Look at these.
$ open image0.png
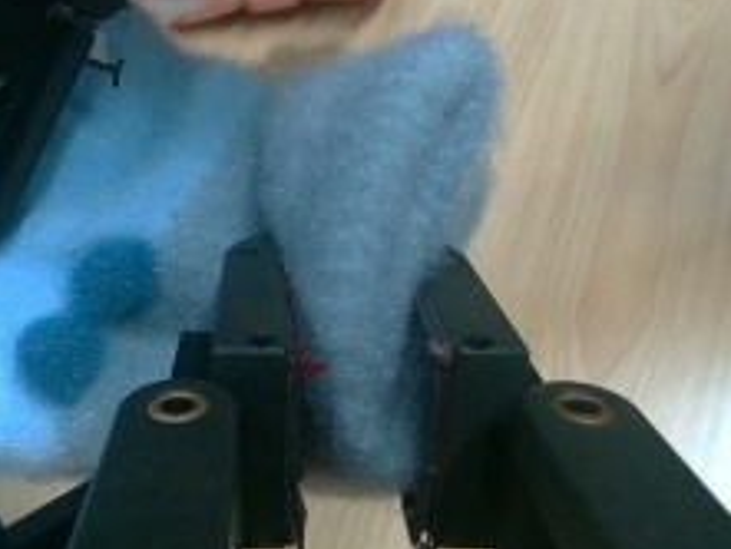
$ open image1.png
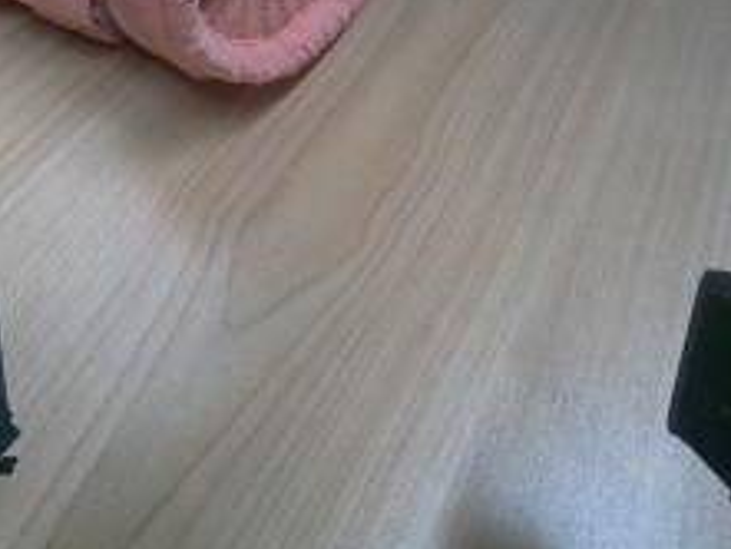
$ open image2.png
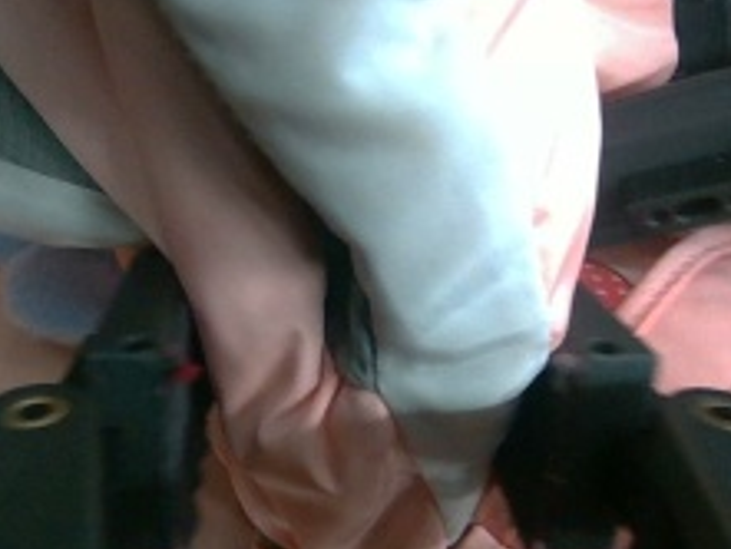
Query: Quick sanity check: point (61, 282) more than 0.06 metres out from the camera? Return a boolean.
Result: true
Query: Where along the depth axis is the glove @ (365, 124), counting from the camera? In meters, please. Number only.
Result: 0.063
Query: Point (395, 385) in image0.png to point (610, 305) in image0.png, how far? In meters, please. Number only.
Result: 0.185
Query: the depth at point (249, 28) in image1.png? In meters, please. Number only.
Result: 0.160
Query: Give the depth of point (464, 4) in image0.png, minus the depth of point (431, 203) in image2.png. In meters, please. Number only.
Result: 0.251
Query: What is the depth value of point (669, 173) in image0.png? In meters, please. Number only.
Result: 0.273
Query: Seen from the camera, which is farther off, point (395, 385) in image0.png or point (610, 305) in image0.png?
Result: point (610, 305) in image0.png
